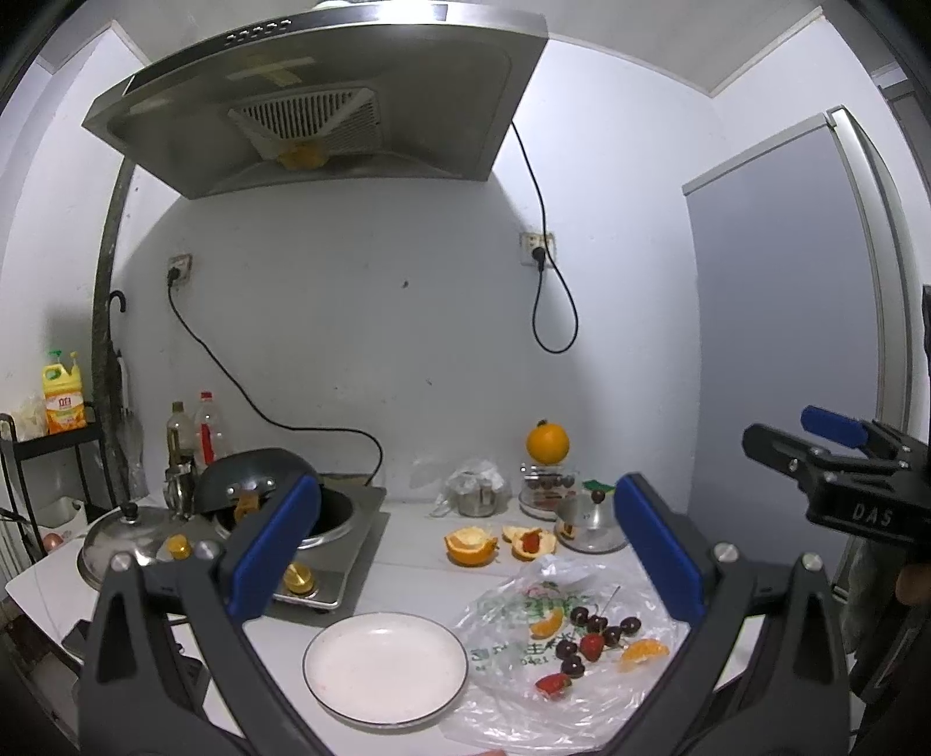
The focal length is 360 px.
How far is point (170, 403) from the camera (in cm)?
75.7
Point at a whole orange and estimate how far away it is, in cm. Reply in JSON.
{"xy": [547, 442], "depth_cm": 73.0}
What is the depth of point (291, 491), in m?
0.097
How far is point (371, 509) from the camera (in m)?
0.621
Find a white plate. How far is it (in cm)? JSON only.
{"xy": [383, 667], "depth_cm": 30.1}
